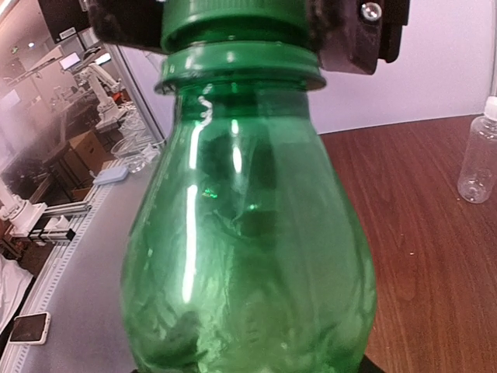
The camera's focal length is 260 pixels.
Input: Move the end effector until it points at the bulging green bottle at pixel [249, 272] — how far in each direction, sideways and vertical (m)?
Output: 0.00 m to the left / 0.05 m up
Input: What's the straight-line gap from fingertip to the short bottle at pixel [478, 172] (m)?
Output: 0.43 m
